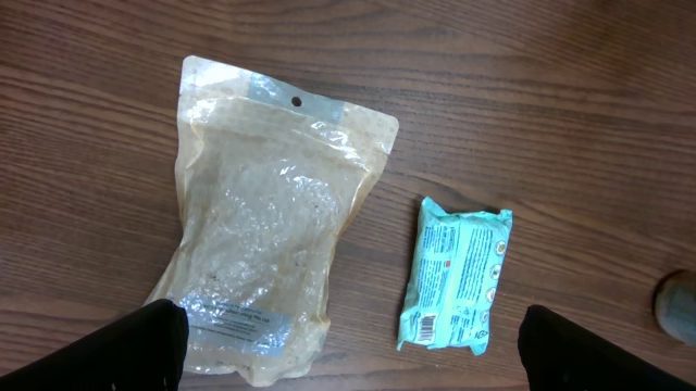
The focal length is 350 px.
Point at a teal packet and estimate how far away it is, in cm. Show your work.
Location: (462, 238)
Opposite edges: (442, 347), (466, 213)
Apparent size = √((466 - 442)² + (347 - 213)²) = 136 px
Physical size ≈ 11.6 cm
Distance from the camera = focal length · physical size / apparent size = 350 · 11.6 / 136 = 29.9 cm
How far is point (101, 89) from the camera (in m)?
0.26
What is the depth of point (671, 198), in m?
0.33
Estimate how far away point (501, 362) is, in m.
0.32
